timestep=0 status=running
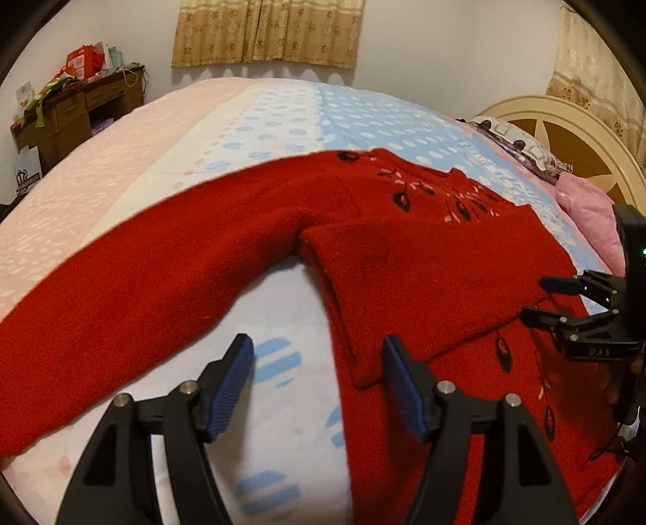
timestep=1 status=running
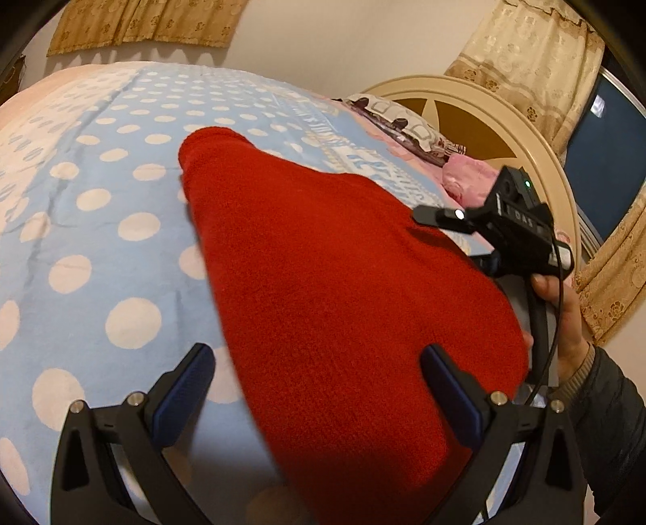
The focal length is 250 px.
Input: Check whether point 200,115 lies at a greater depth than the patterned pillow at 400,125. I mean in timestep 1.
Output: no
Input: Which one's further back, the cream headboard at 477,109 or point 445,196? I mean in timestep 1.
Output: the cream headboard at 477,109
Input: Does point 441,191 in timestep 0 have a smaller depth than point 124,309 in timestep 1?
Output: no
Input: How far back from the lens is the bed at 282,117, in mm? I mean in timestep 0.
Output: 351 mm
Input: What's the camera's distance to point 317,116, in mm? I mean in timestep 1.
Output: 475 mm
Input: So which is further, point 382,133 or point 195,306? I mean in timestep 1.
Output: point 382,133
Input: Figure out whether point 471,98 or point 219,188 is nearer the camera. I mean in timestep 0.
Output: point 219,188
